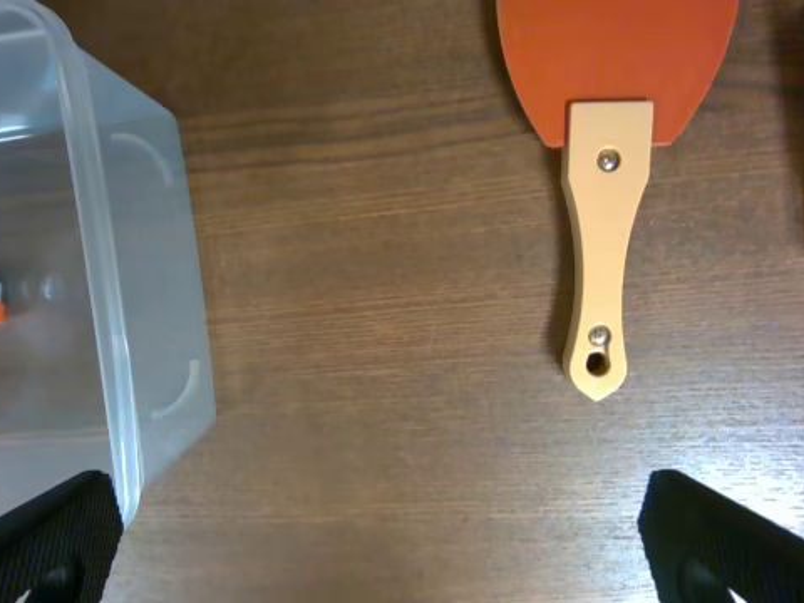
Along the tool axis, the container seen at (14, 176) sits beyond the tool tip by 21.6 cm.
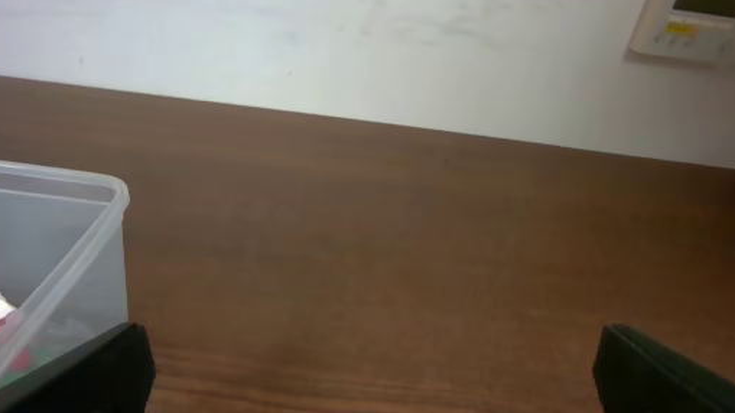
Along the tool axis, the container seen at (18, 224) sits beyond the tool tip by 15.9 cm.
